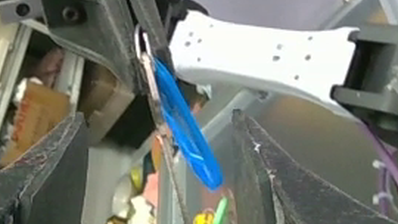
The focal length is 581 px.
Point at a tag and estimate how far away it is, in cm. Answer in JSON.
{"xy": [187, 127], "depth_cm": 18.0}
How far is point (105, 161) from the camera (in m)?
2.918
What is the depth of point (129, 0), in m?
0.186
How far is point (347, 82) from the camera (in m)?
0.428
